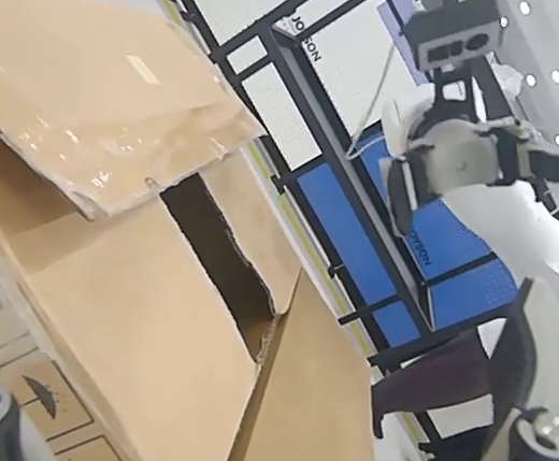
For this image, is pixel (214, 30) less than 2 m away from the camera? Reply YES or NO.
NO
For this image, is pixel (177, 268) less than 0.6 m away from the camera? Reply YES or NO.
YES
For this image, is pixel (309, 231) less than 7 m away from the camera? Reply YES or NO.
YES
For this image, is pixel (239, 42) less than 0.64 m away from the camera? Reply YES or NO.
NO
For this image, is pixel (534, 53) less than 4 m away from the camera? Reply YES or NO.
NO
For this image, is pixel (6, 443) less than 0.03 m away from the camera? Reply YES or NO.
NO
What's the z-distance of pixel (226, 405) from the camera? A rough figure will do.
0.23 m
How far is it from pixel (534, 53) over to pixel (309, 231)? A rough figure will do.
4.07 m
